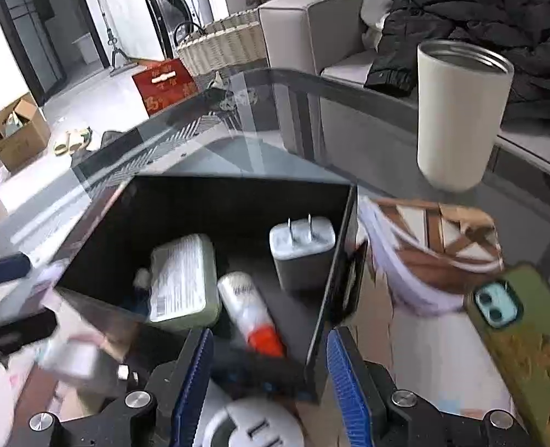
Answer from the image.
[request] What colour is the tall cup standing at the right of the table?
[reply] Cream or off-white.
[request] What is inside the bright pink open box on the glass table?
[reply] The open box is black, not pink.
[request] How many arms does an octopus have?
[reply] An octopus has eight arms.
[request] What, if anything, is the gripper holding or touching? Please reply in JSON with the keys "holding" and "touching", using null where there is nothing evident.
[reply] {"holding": null, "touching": null}
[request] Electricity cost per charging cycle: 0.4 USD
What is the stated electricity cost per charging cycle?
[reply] 0.4 USD
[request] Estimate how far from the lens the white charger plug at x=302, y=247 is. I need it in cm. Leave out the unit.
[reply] 21.1
